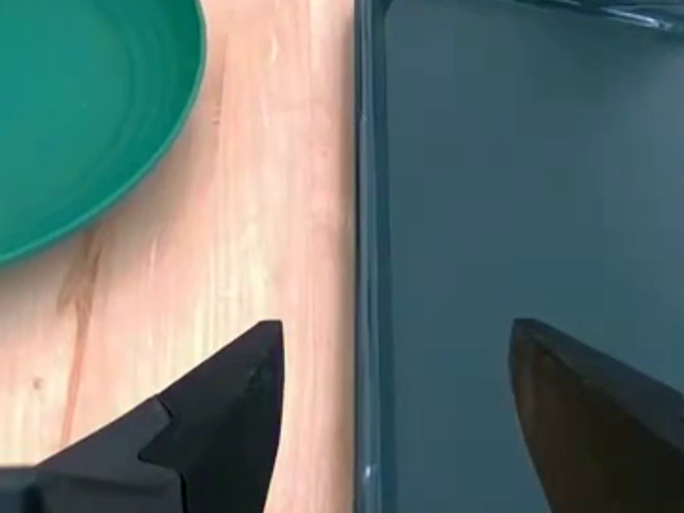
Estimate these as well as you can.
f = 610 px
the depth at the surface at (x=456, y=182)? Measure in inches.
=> 12.4 in
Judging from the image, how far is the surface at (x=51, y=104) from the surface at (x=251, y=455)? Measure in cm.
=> 25.7 cm
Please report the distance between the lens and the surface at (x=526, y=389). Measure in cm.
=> 9.9 cm
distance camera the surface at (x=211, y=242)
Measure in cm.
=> 27.3 cm
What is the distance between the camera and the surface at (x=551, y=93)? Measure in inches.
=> 14.2 in
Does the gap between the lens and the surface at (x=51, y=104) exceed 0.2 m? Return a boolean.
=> true
